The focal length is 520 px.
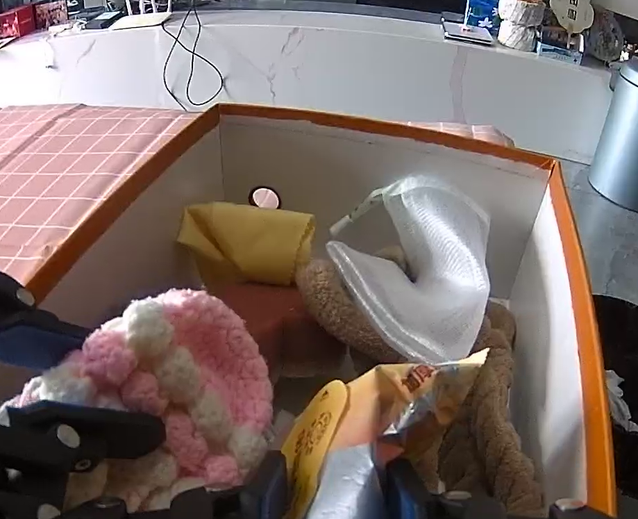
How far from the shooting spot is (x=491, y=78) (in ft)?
4.519

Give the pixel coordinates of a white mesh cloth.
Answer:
(432, 268)

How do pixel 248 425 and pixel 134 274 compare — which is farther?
pixel 134 274

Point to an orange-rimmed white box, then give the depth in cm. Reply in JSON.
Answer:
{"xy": [577, 268], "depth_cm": 20.1}

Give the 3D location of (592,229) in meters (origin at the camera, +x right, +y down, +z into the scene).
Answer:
(0.685, -0.098, 1.188)

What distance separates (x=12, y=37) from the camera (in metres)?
1.645

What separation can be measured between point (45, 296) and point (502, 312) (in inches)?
10.09

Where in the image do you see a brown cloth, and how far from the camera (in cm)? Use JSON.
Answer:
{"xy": [272, 306], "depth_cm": 25.9}

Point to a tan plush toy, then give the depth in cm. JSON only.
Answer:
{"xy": [334, 303], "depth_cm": 23.5}

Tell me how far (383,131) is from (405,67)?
4.046 feet

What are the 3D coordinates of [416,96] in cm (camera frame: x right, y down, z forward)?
(27.6, -48.5, 145.8)

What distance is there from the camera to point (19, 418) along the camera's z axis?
133 mm

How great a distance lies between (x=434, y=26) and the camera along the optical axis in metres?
1.470

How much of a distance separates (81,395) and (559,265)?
21.2 centimetres

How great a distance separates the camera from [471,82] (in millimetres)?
1399

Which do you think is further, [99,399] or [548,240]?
[548,240]

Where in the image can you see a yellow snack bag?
[341,435]

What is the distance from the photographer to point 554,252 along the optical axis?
0.243 m

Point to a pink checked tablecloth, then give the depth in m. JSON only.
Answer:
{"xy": [22, 178], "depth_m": 0.492}

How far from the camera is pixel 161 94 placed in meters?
1.582

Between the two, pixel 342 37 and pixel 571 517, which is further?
pixel 342 37

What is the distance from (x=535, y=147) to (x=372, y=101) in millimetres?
510

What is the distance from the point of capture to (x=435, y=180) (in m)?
0.303
